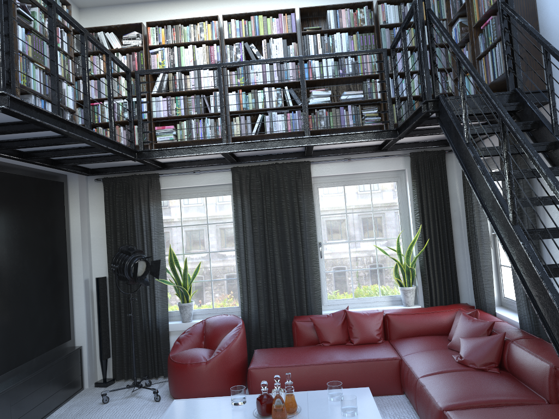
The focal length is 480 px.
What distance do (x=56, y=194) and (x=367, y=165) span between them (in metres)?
3.53

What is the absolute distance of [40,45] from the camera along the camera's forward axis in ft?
14.5

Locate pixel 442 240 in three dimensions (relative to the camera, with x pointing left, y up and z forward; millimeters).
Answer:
(-1874, -584, 5562)

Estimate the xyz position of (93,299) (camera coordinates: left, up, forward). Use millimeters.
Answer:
(2214, -1297, 5746)

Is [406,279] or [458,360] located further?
[406,279]

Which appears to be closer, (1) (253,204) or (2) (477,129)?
(2) (477,129)

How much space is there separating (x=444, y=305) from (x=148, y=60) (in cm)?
442

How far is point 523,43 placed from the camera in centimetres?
374

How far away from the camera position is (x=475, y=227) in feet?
16.7

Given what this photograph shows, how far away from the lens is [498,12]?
3893mm

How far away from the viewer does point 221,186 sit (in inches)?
233

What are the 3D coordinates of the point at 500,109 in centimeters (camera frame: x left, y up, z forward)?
(-118, 43, 258)

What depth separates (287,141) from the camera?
4.86 meters

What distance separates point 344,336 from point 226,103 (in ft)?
9.62

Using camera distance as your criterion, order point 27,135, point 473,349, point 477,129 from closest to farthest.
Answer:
point 477,129
point 27,135
point 473,349

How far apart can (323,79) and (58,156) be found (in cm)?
293

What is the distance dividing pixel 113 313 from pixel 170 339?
73 centimetres

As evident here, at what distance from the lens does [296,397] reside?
3.97m

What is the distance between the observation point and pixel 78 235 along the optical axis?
18.3ft

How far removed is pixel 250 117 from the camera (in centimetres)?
582

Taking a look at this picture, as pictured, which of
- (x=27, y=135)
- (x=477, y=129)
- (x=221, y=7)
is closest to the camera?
(x=477, y=129)

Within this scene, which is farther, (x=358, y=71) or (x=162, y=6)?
(x=162, y=6)

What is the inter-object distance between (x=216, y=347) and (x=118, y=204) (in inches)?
80.3
